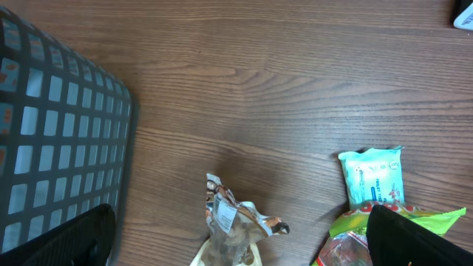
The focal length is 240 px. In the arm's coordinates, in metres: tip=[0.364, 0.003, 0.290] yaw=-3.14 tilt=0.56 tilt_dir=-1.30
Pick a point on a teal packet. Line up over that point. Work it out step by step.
Teal packet: pixel (372, 167)
Going straight down, the gripper lands at: (266, 170)
Error right in the picture ≈ 0.144 m
Error up in the picture ≈ 0.010 m
Picture right, in the arm's axes = (cos(yaw), sin(yaw)) = (cos(-3.14), sin(-3.14)) = (-1.000, -0.002)
Picture up, in the arm's axes = (-sin(yaw), cos(yaw)) = (0.002, -1.000)
Move = error right × picture right + error up × picture up = 0.144 × (-1.000, -0.002) + 0.010 × (0.002, -1.000) = (-0.144, -0.010) m
Goal = tip + move = (0.364, 0.003) + (-0.144, -0.010) = (0.220, -0.007) m
Distance to move = √((-0.144)² + (-0.010)²) = 0.144 m
Lined up to begin with (within 0.02 m)? 0.144 ≥ 0.02, so no
